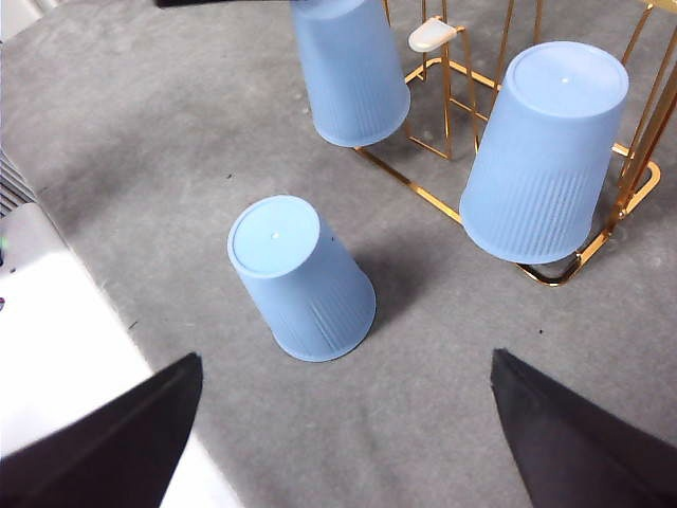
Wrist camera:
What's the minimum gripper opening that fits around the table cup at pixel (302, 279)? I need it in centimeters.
Approx. 6.5 centimeters
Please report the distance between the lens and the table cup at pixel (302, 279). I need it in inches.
Approx. 10.3 inches
